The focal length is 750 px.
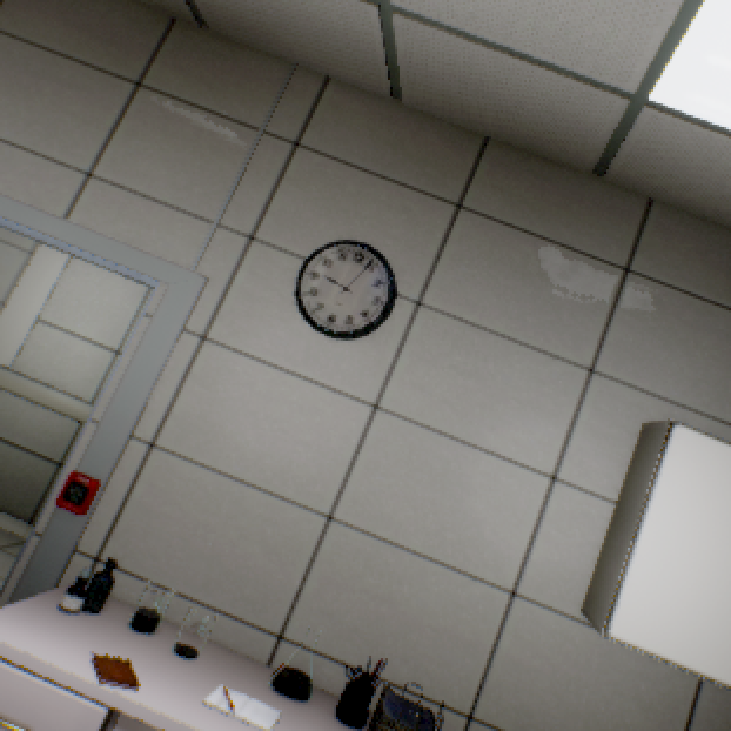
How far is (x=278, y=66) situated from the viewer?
11.6 ft

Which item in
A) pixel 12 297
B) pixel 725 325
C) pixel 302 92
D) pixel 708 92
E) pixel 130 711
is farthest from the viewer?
pixel 12 297

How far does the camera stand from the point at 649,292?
3.22 meters

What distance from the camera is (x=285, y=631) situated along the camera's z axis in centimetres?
325

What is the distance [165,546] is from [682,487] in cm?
208

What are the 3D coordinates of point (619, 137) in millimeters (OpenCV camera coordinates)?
(1041, -931, 2869)

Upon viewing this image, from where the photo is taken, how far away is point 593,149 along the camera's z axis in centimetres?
304

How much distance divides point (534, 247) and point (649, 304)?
0.57 metres

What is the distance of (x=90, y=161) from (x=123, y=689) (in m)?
2.23

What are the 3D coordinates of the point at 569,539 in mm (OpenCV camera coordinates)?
(868, 708, 3161)

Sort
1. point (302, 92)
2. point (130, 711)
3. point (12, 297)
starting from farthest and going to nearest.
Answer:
point (12, 297) > point (302, 92) > point (130, 711)

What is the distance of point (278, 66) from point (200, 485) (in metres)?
1.94

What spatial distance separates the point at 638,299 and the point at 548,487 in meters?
0.91

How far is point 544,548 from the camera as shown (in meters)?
3.17

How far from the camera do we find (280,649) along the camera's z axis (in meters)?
3.25

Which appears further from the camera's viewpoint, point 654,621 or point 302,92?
point 302,92

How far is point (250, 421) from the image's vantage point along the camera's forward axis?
3357 millimetres

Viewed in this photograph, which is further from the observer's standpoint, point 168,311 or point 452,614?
point 168,311

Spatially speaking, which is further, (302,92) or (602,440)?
(302,92)

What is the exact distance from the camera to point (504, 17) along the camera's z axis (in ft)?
7.83

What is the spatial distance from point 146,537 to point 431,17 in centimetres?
237

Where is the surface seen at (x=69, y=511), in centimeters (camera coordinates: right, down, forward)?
(-118, 57, 338)

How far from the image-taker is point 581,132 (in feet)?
9.65
